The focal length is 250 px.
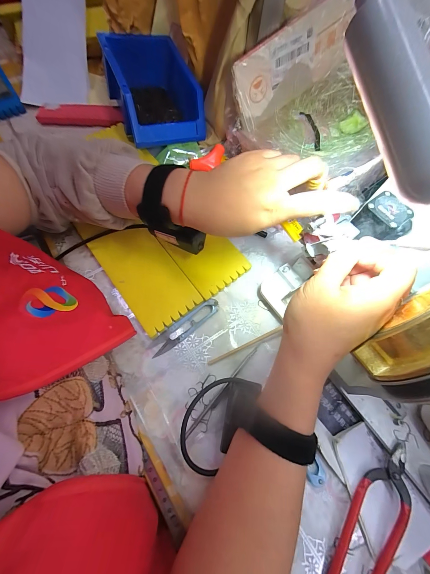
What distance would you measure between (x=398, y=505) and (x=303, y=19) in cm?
55.1

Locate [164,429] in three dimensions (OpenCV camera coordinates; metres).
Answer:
(-0.055, 0.154, 0.277)

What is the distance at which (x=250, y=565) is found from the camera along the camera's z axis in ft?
0.562

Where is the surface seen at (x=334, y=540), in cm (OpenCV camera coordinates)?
(11.8, 25.0, 25.4)

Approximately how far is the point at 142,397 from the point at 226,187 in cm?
24.2

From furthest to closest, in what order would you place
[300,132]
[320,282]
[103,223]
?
1. [300,132]
2. [103,223]
3. [320,282]

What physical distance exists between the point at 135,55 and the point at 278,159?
39.4cm

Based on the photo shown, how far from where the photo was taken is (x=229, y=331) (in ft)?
1.044

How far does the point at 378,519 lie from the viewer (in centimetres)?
25.5

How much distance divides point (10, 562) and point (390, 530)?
31.6 centimetres

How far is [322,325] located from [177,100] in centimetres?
48.1

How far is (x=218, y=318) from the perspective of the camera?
323 millimetres

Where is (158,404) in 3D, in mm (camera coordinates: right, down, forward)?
(-63, 131, 284)

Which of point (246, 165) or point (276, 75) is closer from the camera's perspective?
point (246, 165)

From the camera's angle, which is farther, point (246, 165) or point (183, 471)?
point (183, 471)

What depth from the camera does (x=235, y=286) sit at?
0.346m

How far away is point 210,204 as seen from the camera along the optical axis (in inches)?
9.21

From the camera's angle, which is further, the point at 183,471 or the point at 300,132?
the point at 300,132

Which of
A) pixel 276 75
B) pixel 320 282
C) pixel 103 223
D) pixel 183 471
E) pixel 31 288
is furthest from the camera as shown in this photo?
pixel 276 75

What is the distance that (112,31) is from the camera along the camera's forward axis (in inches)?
15.46

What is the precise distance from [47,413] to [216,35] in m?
0.529

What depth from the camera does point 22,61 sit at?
47.5 centimetres

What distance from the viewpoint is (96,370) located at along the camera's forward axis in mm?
246
